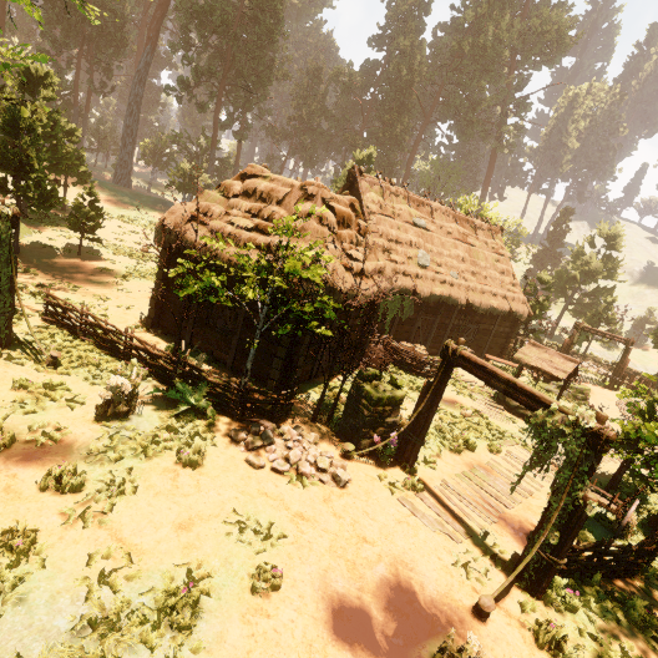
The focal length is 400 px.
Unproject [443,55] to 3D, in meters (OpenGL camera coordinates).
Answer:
(17.39, 41.78, -60.46)

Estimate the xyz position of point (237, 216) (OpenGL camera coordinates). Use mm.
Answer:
(-2995, 3695, -12955)

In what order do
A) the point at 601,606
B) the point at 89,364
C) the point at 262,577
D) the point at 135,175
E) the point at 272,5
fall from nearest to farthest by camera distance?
the point at 262,577
the point at 601,606
the point at 89,364
the point at 272,5
the point at 135,175

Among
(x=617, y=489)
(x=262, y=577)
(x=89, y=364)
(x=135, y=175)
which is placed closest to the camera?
(x=262, y=577)

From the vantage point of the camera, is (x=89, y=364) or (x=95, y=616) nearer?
(x=95, y=616)

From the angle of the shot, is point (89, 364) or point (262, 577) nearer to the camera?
point (262, 577)

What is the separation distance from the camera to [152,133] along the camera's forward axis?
71237 millimetres

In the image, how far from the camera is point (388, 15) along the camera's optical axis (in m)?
50.7

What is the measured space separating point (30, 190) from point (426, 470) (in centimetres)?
1905

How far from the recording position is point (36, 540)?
19.1 ft

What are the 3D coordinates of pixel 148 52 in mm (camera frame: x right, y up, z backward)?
(-17885, 27432, -39064)

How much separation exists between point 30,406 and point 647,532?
1594 cm

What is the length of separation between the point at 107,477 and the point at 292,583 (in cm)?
384

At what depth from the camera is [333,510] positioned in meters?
8.30

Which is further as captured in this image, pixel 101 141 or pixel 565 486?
pixel 101 141

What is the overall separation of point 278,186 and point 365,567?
11.1 metres

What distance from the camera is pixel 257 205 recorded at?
1296 cm

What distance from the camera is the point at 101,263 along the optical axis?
20.7 meters

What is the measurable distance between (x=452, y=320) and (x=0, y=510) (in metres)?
19.7

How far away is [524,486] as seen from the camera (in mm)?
11584

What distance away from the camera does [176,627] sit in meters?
5.23

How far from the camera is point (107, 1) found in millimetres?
41448

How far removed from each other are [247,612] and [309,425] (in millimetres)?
5664
